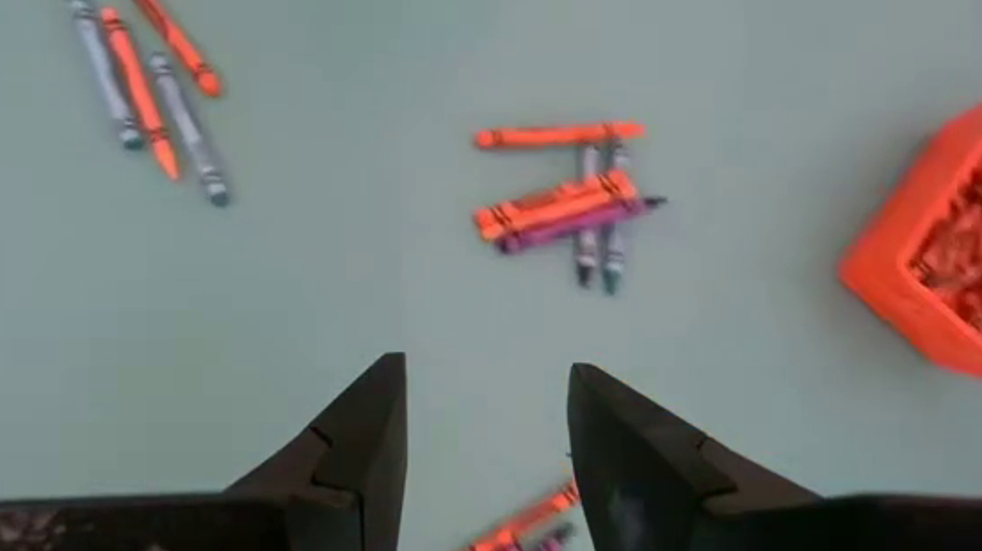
Query: Suppose the orange-red crayon near (112, 22) gets flicked horizontally so it crosses the whole picture before leaving. Does it go right or left?
Result: right
Query: To approach the orange-red crayon near (112, 22) from its side facing toward the gripper, should you come in from the right or left, in the camera's view?
Result: right
